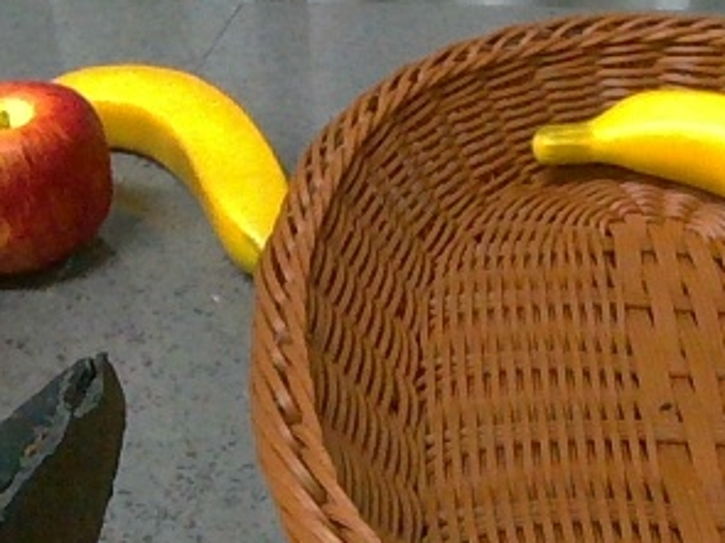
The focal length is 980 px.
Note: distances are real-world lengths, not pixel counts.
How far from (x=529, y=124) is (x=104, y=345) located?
191mm

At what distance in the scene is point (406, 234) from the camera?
362mm

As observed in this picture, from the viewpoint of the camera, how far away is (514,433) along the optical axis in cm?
29.9

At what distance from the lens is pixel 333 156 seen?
333mm

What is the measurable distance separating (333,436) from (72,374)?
0.531 ft

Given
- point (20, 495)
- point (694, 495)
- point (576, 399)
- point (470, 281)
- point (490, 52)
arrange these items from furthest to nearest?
point (490, 52)
point (470, 281)
point (576, 399)
point (694, 495)
point (20, 495)

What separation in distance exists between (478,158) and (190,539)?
0.191 m

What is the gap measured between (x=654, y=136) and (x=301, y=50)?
24.8cm

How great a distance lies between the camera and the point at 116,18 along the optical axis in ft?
2.011

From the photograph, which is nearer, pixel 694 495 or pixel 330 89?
pixel 694 495

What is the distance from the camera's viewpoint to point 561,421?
11.88 inches

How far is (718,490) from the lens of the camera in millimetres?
279

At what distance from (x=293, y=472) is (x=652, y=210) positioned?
23.2cm

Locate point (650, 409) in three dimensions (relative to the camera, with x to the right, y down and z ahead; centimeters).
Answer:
(8.9, 4.2, 30.5)

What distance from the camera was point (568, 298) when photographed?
35.0 centimetres

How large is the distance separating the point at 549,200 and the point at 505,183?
0.020m

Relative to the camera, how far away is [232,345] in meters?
0.351

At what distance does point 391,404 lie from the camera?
0.979 ft

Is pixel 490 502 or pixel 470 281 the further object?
pixel 470 281

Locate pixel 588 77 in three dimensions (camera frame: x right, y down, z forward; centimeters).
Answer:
(9.7, -8.3, 40.9)

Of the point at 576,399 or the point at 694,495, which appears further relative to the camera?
the point at 576,399

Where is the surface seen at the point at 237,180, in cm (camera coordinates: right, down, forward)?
(-4.8, -3.6, 38.1)

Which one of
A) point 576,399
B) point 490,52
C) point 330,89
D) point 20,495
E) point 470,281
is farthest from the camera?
point 330,89
